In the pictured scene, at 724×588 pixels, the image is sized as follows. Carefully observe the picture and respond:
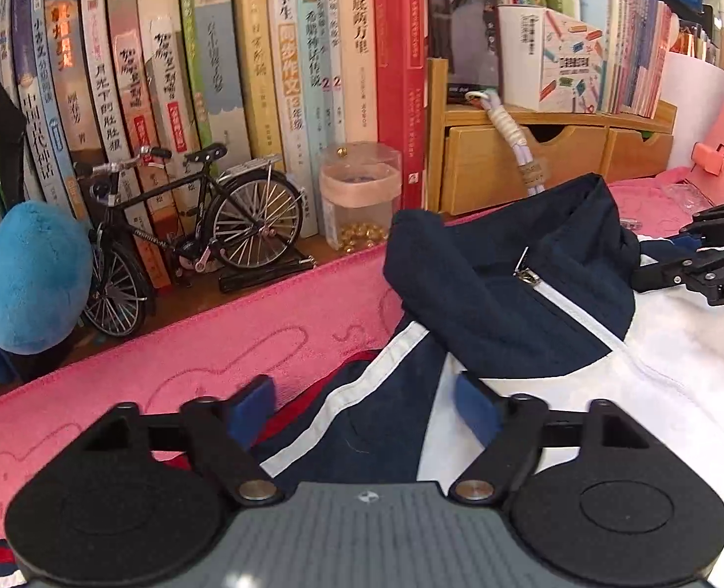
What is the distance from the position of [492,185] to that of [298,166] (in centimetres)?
14.9

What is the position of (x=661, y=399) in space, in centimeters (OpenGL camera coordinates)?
(14.4, -5.1, -13.0)

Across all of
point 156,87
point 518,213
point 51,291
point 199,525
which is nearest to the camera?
point 199,525

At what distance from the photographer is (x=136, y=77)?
0.492 ft

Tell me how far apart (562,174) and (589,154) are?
0.052 metres

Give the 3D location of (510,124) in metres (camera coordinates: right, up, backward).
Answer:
(0.106, 0.122, -0.231)

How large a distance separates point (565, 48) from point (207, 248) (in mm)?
322

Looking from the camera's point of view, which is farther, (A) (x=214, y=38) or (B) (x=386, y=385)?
(A) (x=214, y=38)

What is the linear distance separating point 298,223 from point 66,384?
0.589 feet

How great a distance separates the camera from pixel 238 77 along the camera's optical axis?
196mm

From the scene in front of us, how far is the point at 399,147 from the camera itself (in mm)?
236

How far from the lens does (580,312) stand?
0.181 metres

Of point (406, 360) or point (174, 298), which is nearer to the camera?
point (406, 360)

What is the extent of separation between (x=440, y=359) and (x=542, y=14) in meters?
0.272

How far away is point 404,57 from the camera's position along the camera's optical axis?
197 mm

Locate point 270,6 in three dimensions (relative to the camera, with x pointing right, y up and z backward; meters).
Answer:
(-0.056, 0.175, -0.170)

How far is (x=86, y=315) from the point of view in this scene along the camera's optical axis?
17.7 centimetres

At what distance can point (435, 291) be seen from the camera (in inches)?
6.42

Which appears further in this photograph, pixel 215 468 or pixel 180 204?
pixel 180 204

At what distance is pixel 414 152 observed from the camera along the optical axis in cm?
23.6

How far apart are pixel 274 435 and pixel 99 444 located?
75mm

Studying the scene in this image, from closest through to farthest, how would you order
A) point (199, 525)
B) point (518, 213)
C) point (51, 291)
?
point (199, 525) < point (51, 291) < point (518, 213)

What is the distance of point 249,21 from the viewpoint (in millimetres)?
173
